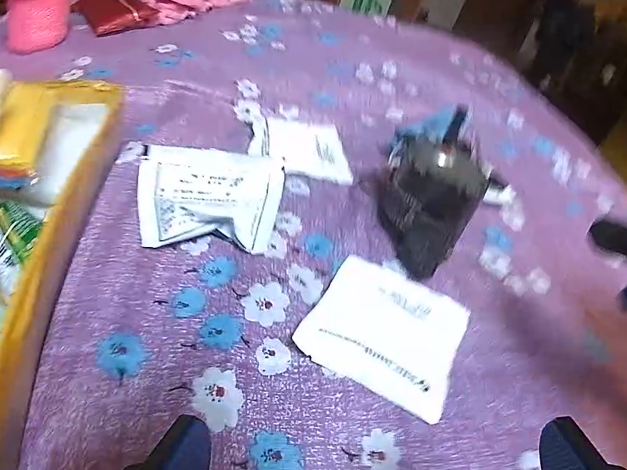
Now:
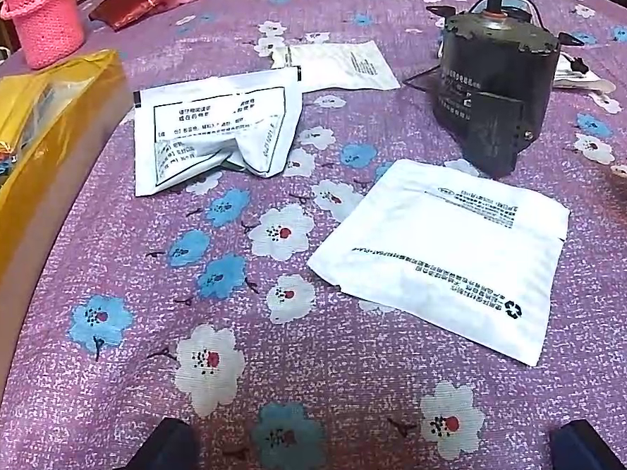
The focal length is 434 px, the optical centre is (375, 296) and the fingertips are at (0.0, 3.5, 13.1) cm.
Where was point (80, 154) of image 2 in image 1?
[90, 191]
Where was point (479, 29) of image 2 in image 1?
[432, 166]
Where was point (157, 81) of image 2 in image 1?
[146, 121]
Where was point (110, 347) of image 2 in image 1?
[130, 376]
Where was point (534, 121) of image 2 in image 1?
[454, 237]
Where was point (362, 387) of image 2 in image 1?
[325, 427]
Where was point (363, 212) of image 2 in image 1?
[326, 301]
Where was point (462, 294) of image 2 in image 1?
[392, 372]
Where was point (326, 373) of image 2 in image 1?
[301, 415]
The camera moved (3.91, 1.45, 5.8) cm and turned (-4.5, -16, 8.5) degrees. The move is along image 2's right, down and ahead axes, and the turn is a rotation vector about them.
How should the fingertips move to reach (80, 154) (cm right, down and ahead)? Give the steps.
Same point in image 1: (90, 191)
Lens distortion: too large to triangulate
Depth ≈ 16.6 cm
Right of the camera ≈ -14.3 cm
Down from the camera ≈ -6.9 cm
From the fingertips = (right, down, depth) - fingertips = (-14.3, -6.9, 16.6) - (0.0, 3.5, 13.1) = (-14.3, -10.4, 3.5) cm
Is that point where the fingertips would close? no
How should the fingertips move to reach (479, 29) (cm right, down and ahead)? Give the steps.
Same point in image 1: (432, 166)
Lens distortion: too large to triangulate
Depth ≈ 16.7 cm
Right of the camera ≈ 4.8 cm
Down from the camera ≈ -12.2 cm
From the fingertips = (right, down, depth) - fingertips = (4.8, -12.2, 16.7) - (0.0, 3.5, 13.1) = (4.8, -15.7, 3.6) cm
Is that point where the fingertips would close? no
